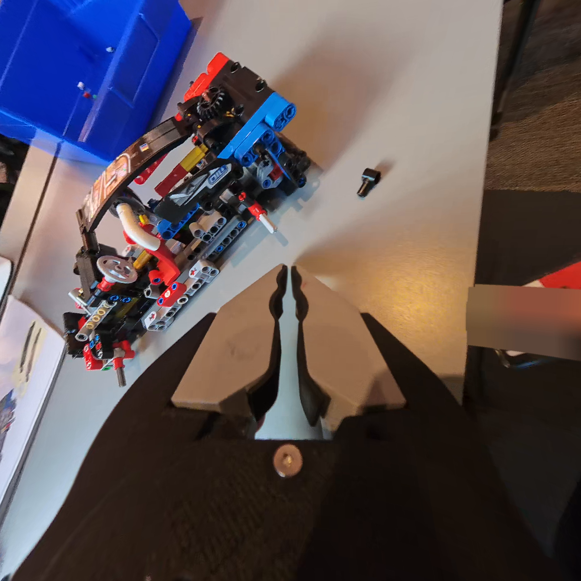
Please compute the straight-line distance between the white table at (393, 78) and the printed booklet at (22, 377). Report lengths in cm.
Answer:
48.4
what is distance of the blue bin at (78, 69) to the camera
Report lengths in cm.
Answer:
39.5
Work out how far pixel (239, 409) is from the camera's viewpoint. Report lengths in cm.
Answer:
6.7
Compute the depth of the printed booklet at (22, 377) in camera coordinates. Report lengths in cm.
Answer:
30.0
What's the distance to the white table at (393, 78) from the camera position (cm)?
Answer:
15.1
Pixel (334, 47) is further than pixel (473, 118) by how much (cm)?
Answer:
5.2
